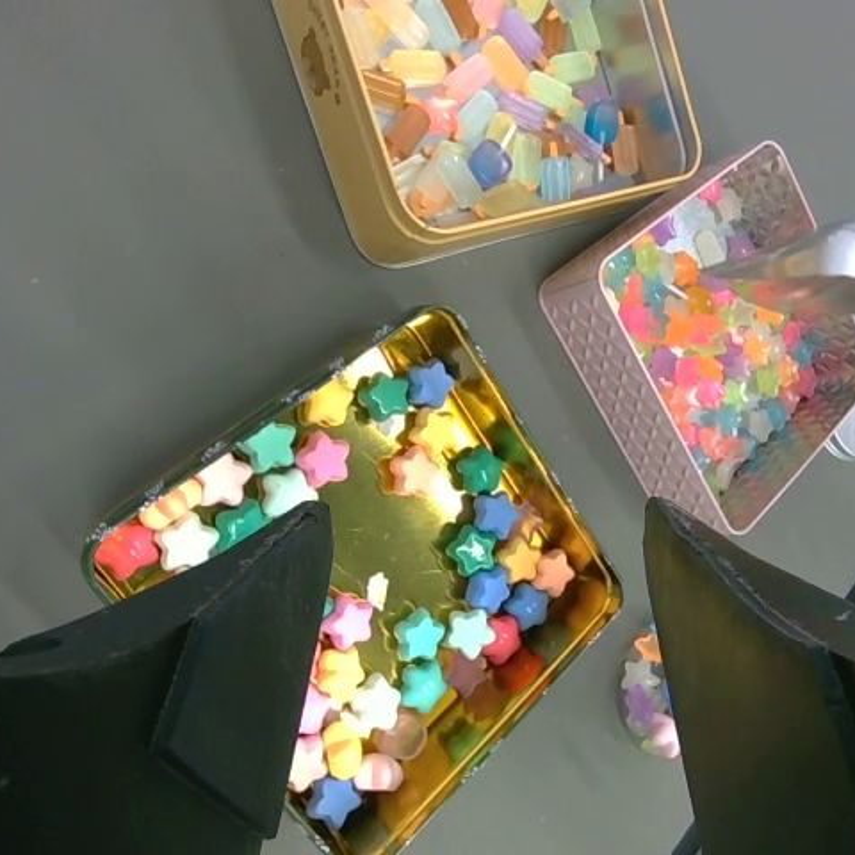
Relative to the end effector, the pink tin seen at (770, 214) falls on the right.
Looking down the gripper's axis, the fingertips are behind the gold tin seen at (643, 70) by 31.6 centimetres.
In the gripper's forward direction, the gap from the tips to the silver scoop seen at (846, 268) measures 19.3 centimetres.
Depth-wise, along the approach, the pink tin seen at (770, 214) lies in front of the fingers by 30.2 centimetres.
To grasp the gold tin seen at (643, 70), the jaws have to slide right.
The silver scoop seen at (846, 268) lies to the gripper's right.
